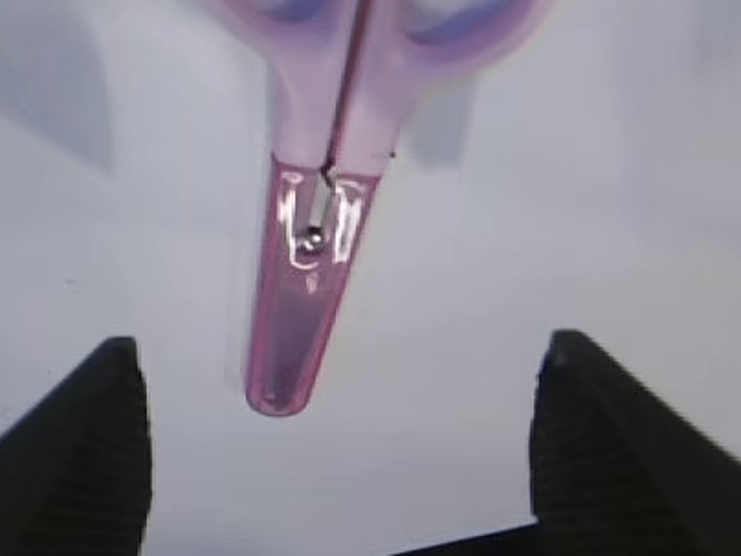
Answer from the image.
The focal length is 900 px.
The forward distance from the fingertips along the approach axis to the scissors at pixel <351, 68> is 1.2 in.
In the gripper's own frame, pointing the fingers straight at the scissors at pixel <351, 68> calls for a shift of 0.1 in right and 1.2 in up.
